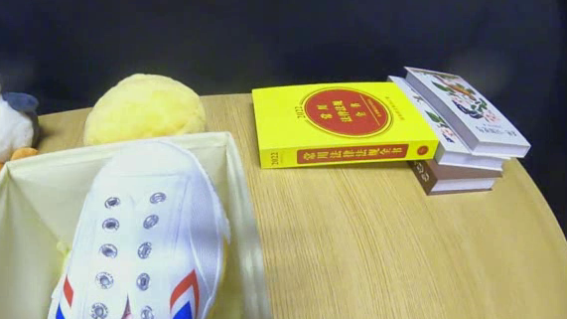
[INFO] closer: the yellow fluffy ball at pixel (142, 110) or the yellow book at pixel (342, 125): yellow fluffy ball
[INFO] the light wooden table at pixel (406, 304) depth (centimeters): 30.7
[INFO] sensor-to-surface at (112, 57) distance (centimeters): 60.5
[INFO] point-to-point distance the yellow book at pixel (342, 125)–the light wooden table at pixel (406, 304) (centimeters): 27.7
